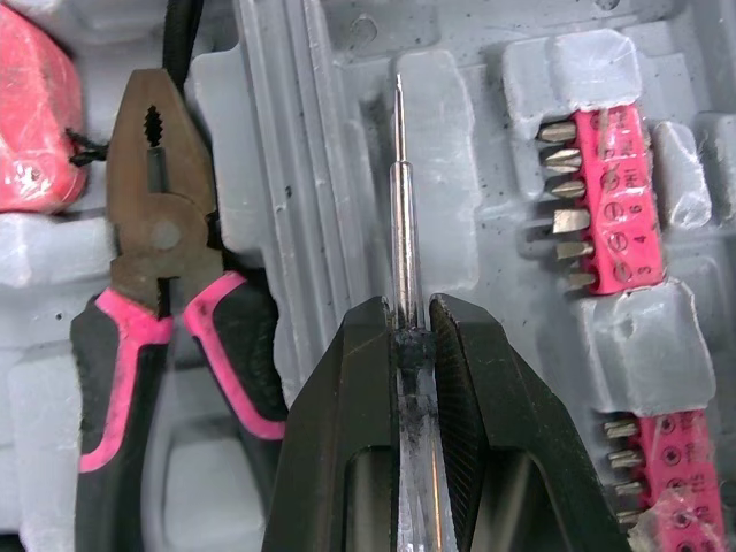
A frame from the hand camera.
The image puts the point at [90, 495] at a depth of 106 millimeters.
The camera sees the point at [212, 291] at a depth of 114 millimeters.
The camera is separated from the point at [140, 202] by 116 millimeters.
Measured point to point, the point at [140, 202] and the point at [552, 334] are 113 millimeters apart.
